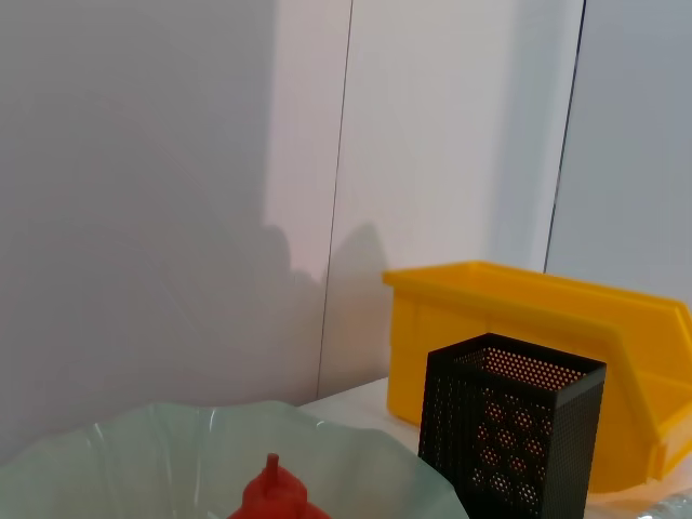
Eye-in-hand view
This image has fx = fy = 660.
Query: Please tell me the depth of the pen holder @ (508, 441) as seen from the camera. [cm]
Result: 32.1 centimetres
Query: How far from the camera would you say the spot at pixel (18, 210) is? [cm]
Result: 37.7 centimetres
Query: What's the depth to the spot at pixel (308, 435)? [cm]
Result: 37.7 centimetres
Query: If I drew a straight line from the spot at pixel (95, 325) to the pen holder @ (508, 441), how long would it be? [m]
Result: 0.263 metres
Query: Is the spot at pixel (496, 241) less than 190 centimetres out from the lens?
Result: yes
